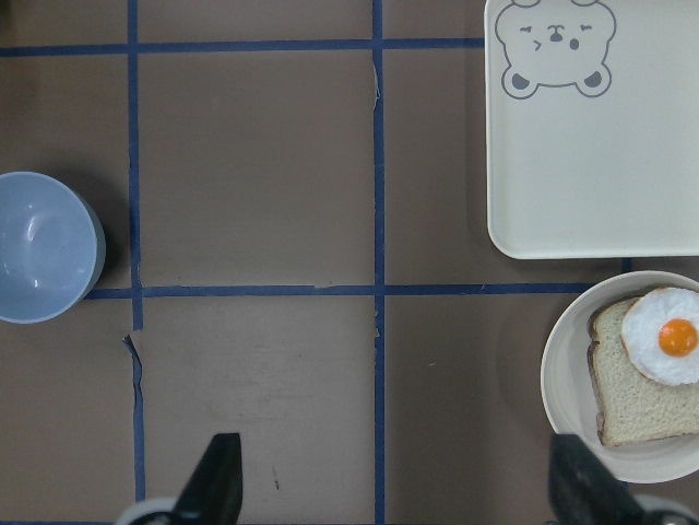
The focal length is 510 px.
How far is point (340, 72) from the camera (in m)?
0.481
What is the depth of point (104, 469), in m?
0.516
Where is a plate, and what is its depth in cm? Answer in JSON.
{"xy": [661, 459], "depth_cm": 47.3}
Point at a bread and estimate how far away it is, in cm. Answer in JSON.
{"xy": [641, 409], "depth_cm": 46.4}
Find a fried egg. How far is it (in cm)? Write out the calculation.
Position in the image: (661, 325)
Opposite edges: (660, 289), (660, 382)
Size in the image = 382 − 289 = 93 px
True size ≈ 8.2 cm
Depth = focal length × true size ÷ size in the image = 510 × 8.2 ÷ 93 = 45.0 cm
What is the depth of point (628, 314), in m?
0.453
